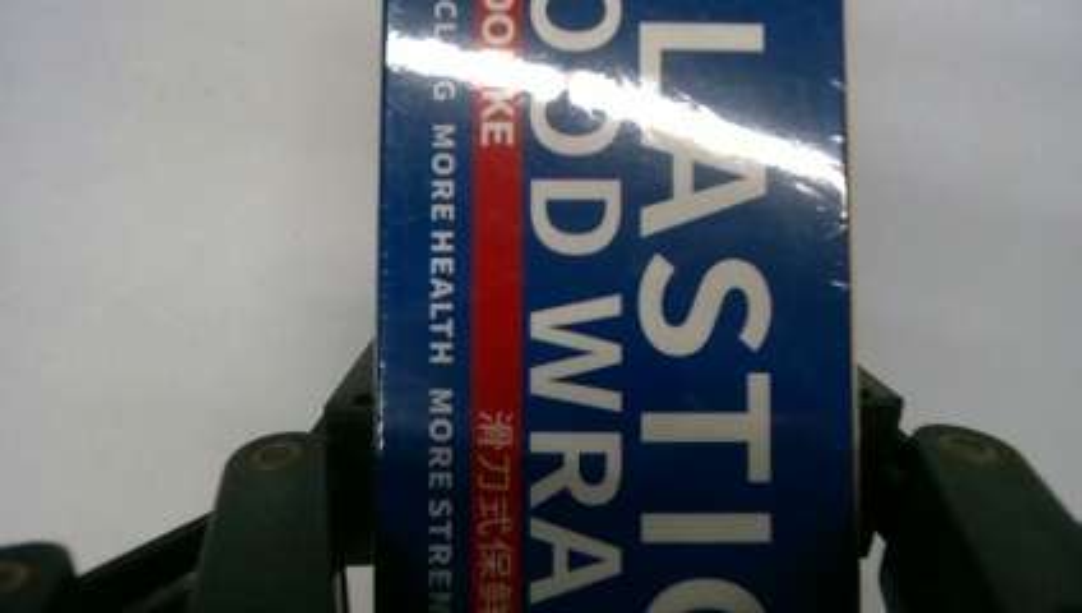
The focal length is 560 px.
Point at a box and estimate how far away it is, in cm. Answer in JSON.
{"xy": [613, 430], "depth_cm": 5.4}
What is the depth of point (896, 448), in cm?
6.3
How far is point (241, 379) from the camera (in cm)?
11.0
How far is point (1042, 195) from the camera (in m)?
0.12
